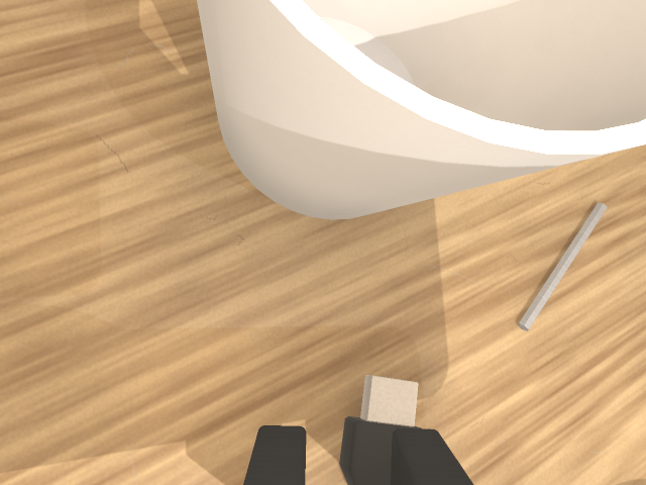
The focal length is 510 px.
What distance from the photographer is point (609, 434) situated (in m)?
0.154

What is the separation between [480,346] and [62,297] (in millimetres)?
112

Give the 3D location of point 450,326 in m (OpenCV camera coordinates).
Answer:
(0.037, 0.024, 0.146)

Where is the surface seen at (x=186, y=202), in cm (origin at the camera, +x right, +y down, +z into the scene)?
(-3.5, -1.0, 13.2)

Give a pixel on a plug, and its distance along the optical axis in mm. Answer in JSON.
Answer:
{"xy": [377, 429], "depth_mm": 123}

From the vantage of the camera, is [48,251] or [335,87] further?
[48,251]

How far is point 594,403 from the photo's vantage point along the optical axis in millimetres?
154

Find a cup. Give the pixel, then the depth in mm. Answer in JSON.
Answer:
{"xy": [401, 136], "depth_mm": 63}

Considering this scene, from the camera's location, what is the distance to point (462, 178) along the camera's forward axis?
7.6 centimetres

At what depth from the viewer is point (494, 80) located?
0.127 metres

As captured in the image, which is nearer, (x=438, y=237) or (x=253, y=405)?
(x=253, y=405)

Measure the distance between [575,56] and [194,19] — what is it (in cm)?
9.9

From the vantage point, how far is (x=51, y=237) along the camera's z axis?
122 mm

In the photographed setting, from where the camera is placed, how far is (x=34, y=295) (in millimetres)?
118

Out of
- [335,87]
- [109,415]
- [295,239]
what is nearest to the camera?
[335,87]

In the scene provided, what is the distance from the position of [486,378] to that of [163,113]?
0.116 m

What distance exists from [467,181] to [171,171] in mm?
82

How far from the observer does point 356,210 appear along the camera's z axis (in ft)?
0.394

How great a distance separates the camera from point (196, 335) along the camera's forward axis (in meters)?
0.126
